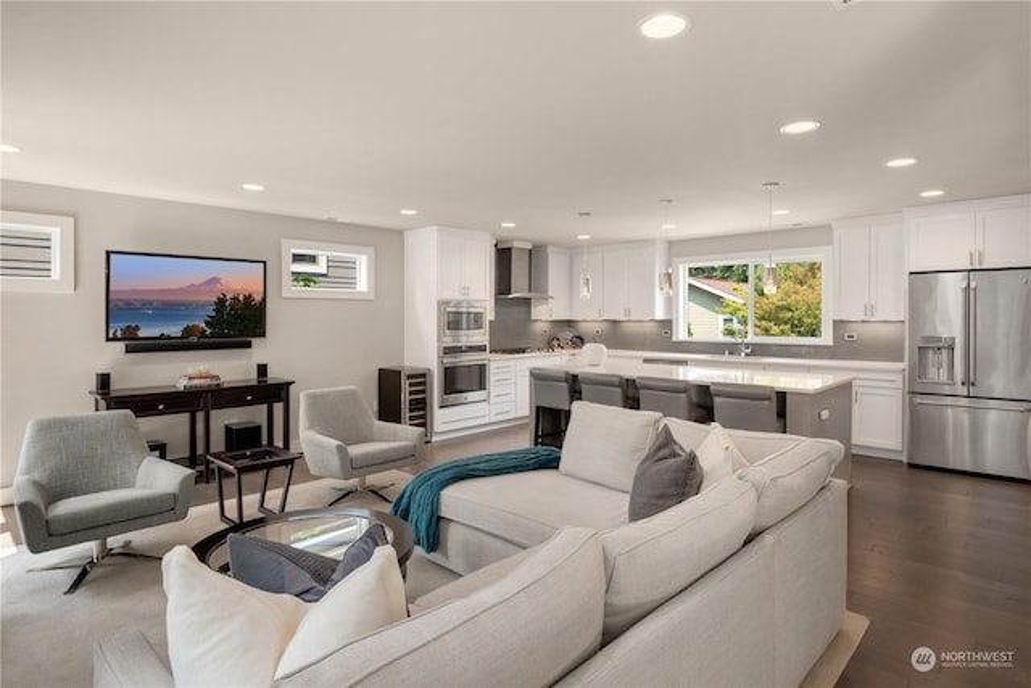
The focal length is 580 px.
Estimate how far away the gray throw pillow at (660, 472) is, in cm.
226.6
